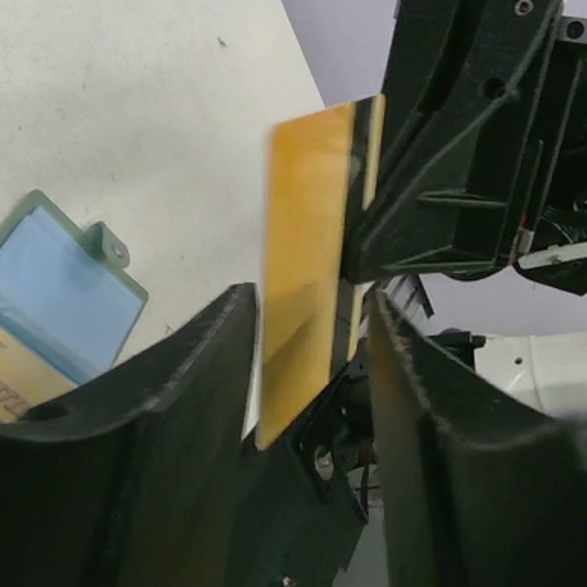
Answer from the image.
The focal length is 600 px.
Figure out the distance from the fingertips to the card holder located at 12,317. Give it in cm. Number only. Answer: 24.1
